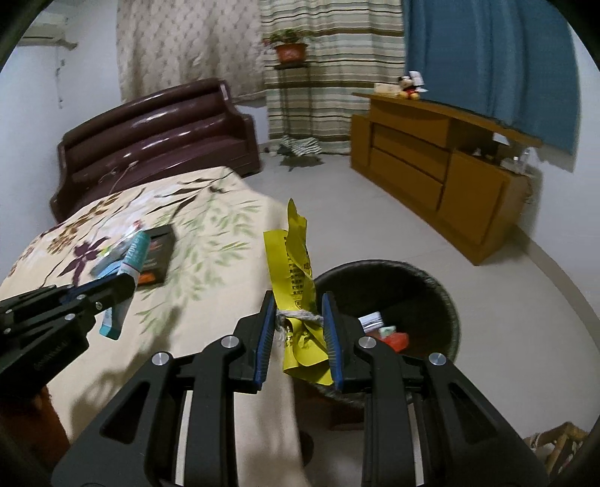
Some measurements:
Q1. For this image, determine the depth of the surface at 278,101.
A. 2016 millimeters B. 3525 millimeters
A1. A.

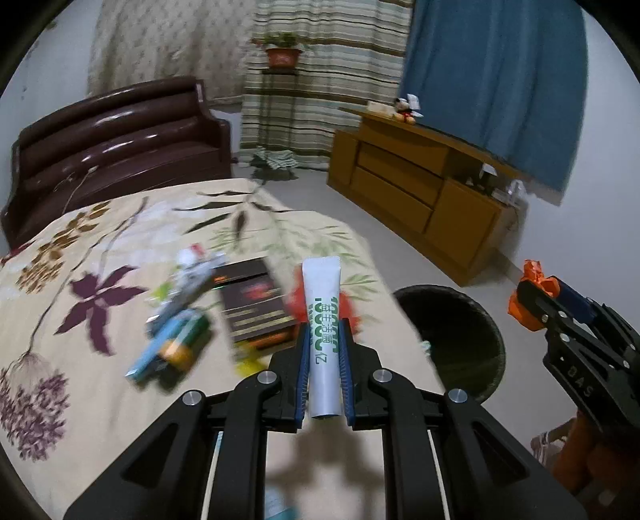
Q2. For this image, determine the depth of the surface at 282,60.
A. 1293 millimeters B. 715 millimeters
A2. A.

